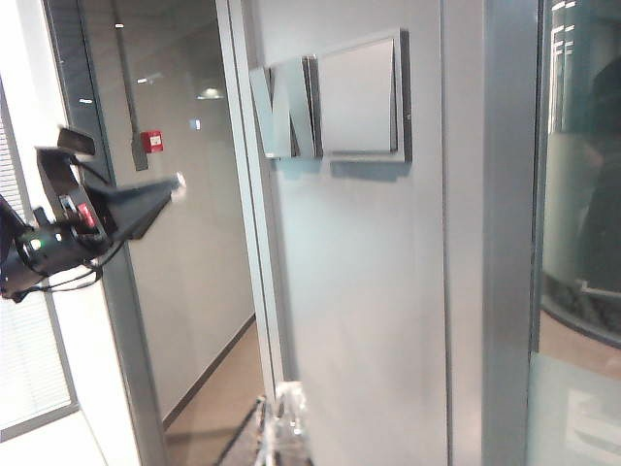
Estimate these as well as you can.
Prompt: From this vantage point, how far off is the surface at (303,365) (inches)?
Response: Roughly 19.4 in

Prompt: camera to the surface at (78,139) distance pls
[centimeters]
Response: Roughly 43.6 cm

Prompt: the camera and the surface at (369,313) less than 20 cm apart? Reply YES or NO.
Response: NO

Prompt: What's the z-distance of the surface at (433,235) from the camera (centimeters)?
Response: Roughly 29.5 cm

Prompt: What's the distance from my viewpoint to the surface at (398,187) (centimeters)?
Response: Roughly 31.5 cm

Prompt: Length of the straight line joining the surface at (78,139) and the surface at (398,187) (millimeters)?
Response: Roughly 322 mm

